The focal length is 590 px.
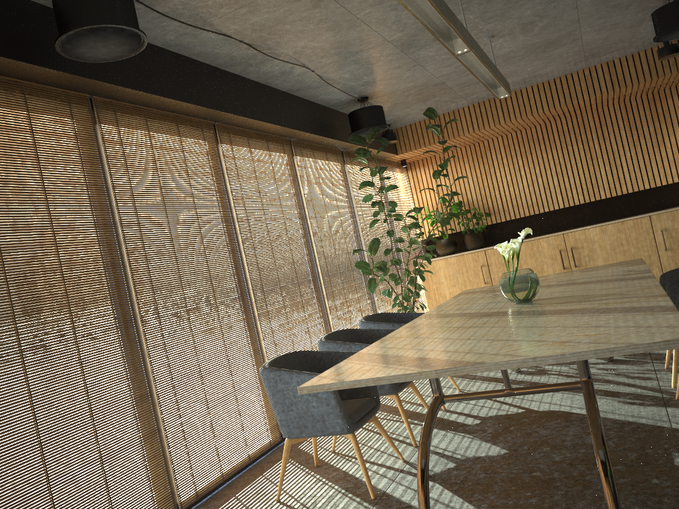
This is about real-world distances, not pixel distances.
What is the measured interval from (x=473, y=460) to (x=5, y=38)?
3937mm

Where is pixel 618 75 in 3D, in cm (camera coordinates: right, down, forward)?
(390, -250, 821)

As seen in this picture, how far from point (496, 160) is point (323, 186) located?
4.03m

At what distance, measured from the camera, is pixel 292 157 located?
6.82m

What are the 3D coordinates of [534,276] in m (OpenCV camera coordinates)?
(1.45, 0.16, 4.36)

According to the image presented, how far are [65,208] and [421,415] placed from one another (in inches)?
136

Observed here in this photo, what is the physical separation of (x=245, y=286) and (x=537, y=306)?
263 cm

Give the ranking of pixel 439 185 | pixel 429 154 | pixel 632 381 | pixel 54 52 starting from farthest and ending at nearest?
pixel 429 154, pixel 439 185, pixel 632 381, pixel 54 52

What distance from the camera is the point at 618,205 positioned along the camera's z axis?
9541mm

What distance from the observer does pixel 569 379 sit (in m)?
5.48

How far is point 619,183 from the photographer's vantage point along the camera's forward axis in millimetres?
9508

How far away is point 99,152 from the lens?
417 cm

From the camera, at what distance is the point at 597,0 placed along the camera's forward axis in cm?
576

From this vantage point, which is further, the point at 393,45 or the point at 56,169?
the point at 393,45

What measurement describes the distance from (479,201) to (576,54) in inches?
128

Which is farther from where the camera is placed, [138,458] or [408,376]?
[138,458]

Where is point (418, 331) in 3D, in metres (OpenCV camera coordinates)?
(0.55, 0.54, 4.12)

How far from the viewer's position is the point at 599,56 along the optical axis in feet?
25.9

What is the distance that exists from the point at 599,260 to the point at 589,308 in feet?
19.7

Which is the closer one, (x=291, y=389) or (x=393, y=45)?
(x=291, y=389)

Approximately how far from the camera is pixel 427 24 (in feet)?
12.4

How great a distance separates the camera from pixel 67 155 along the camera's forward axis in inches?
154

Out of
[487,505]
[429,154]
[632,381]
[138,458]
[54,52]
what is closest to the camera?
[487,505]
